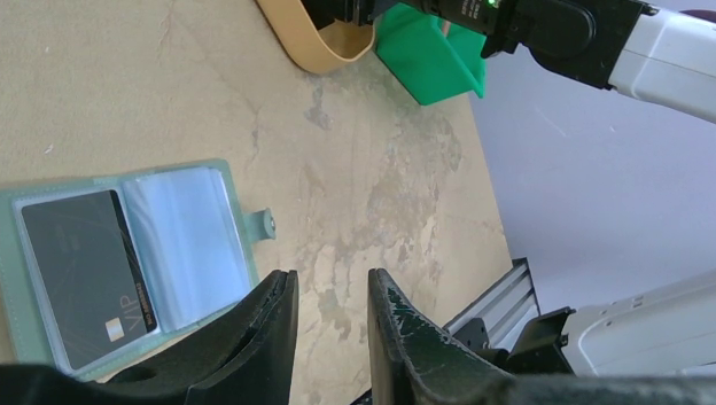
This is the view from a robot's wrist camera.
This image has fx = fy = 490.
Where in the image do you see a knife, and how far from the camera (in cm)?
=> I can't answer that: there isn't a knife in the photo.
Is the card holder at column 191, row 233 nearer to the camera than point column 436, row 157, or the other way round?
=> Looks like the card holder at column 191, row 233.
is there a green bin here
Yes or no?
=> Yes
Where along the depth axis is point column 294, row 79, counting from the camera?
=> Point column 294, row 79 sits about 43.7 cm away.
